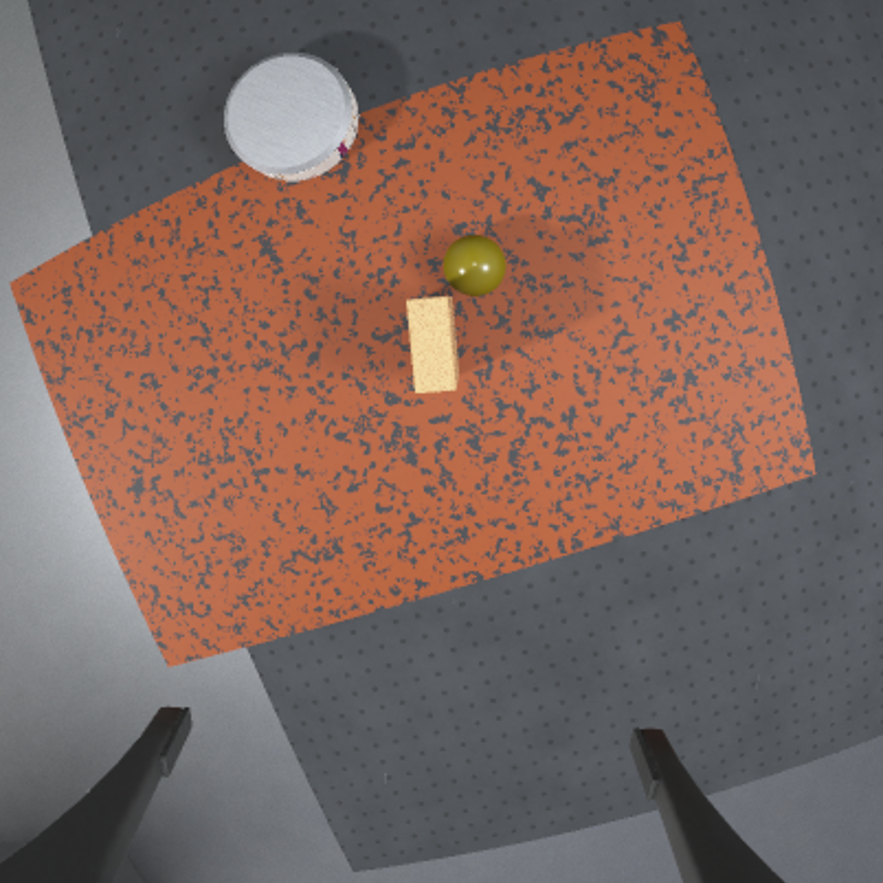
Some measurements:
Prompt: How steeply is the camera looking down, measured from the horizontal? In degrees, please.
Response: 79°

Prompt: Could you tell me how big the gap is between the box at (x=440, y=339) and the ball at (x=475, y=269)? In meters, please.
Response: 0.005 metres

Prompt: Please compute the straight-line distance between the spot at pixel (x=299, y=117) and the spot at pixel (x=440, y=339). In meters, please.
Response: 0.176 metres

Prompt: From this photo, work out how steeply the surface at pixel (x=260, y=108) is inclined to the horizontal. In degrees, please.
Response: 0°

